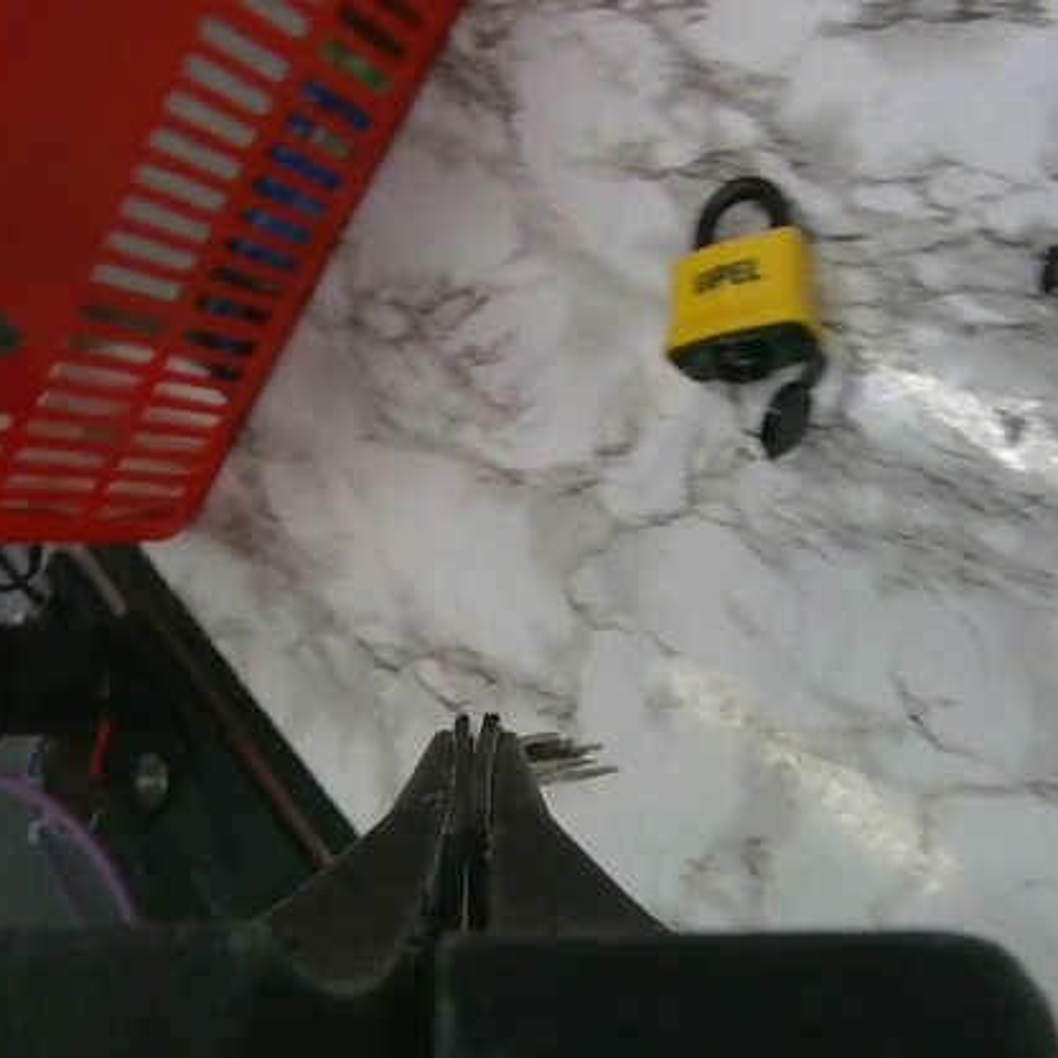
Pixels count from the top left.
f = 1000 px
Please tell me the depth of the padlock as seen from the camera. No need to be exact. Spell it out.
Three hundred six millimetres

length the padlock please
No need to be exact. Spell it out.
Sixty-nine millimetres

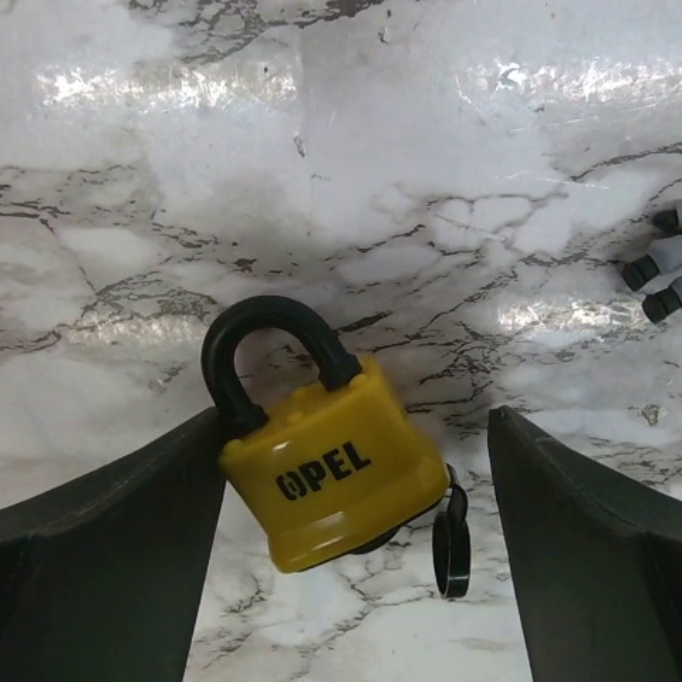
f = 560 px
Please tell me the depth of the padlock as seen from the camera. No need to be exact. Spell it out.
One hundred twenty-nine millimetres

